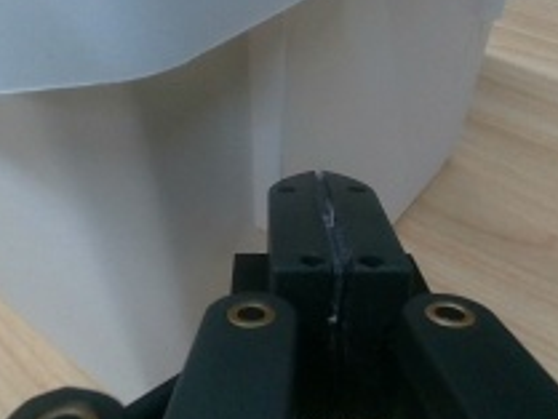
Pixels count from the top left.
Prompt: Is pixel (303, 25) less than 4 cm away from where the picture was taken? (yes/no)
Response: No.

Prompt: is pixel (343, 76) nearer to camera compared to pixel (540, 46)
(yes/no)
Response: Yes.

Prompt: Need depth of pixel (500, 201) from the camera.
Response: About 21 cm.

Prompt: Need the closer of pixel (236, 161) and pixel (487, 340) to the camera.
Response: Pixel (487, 340).

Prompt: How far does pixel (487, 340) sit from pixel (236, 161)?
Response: About 5 cm.

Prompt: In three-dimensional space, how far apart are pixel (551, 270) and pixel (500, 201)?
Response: About 3 cm.

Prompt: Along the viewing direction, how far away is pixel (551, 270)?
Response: About 19 cm.

